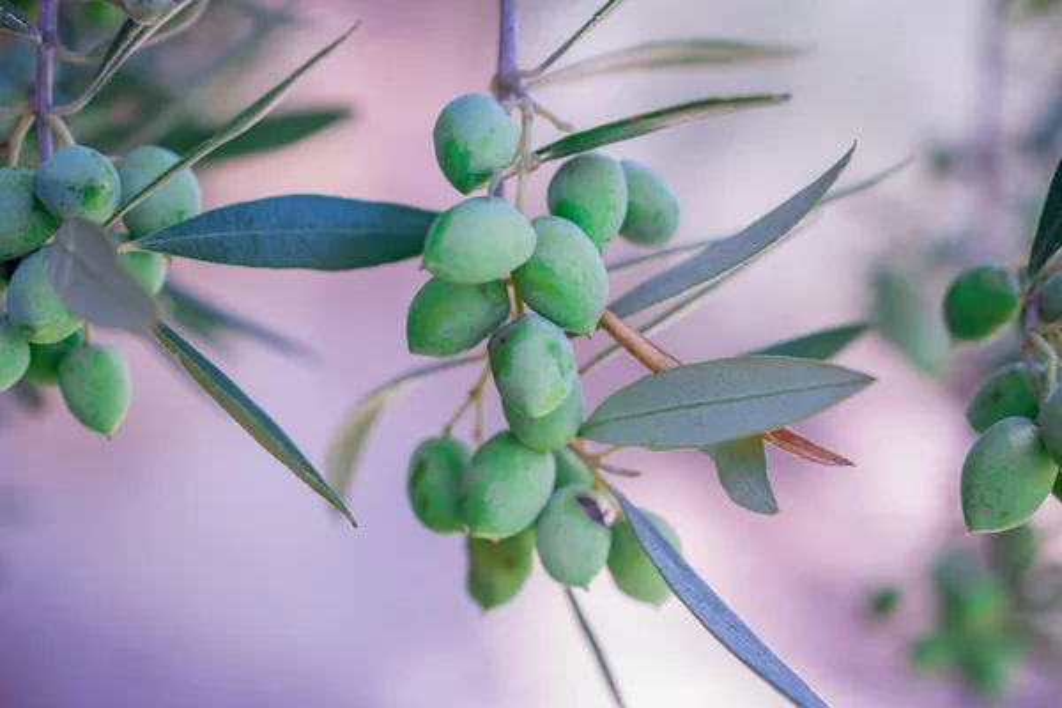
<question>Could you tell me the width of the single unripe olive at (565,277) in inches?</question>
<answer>0.6</answer>
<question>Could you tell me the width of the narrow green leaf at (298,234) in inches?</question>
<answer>0.5</answer>
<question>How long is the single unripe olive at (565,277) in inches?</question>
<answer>0.8</answer>
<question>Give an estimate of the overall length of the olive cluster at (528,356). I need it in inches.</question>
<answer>3.4</answer>
